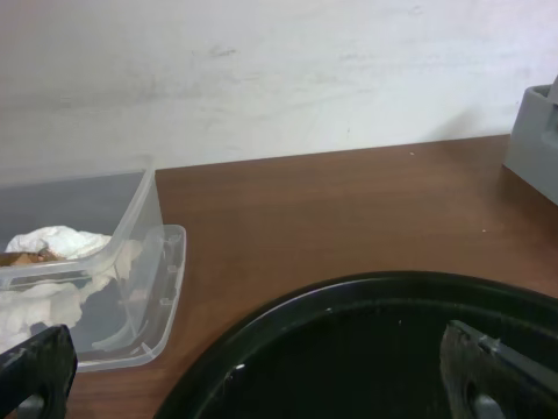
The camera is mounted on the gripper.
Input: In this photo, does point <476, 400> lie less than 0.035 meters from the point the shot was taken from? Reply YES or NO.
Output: NO
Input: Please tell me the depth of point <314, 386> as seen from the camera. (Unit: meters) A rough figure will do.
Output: 0.27 meters
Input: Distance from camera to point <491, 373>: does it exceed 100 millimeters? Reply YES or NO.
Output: NO
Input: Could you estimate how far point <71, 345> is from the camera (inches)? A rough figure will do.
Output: 4 inches
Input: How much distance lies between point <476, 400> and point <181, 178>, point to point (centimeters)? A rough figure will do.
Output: 55 centimeters
